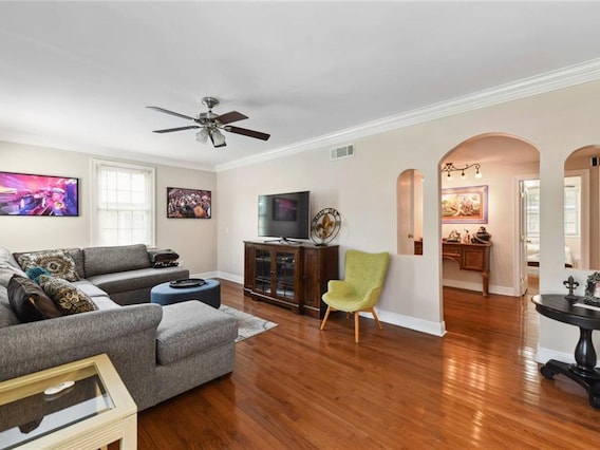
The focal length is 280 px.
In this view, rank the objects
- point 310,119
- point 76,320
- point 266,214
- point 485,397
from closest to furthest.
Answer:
point 76,320, point 485,397, point 310,119, point 266,214

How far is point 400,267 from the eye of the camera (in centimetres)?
346

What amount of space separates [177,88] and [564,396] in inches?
164

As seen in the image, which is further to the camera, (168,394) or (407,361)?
(407,361)

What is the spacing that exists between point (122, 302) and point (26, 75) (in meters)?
2.82

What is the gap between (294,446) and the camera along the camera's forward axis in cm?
164

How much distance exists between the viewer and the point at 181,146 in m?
4.83

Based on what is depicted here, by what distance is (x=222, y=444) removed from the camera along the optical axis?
167 cm

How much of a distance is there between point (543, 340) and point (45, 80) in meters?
5.21

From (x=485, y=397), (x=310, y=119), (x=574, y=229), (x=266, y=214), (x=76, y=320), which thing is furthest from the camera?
(x=574, y=229)

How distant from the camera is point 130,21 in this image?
1857mm

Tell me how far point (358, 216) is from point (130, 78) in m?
2.95

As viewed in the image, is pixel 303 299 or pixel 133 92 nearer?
pixel 133 92

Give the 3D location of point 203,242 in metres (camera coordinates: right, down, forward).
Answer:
(-2.17, 0.40, 6.38)

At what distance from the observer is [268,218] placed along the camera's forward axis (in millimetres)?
4796

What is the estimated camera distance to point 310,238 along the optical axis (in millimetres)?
4294

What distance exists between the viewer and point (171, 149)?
5.04 m

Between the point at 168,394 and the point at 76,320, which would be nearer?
the point at 76,320

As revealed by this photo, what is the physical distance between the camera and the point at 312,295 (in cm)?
386

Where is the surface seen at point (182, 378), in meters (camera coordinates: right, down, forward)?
(-0.86, 1.13, 2.08)

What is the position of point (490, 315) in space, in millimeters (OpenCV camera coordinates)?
(2648, 1252, 3713)

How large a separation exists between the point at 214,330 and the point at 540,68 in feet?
11.5

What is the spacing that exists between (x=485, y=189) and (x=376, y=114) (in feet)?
9.96
